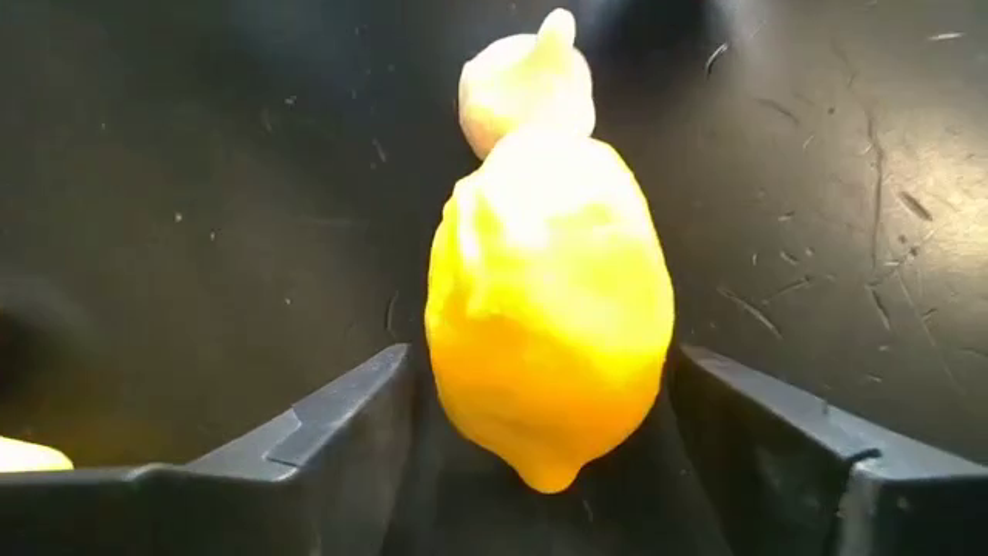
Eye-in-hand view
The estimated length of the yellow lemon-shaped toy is 0.07 m.
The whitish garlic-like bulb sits 0.12 m from the camera.
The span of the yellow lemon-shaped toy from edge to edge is 0.05 m.
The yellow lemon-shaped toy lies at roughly 0.08 m from the camera.
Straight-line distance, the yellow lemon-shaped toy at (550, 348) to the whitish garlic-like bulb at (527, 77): 0.07 m.
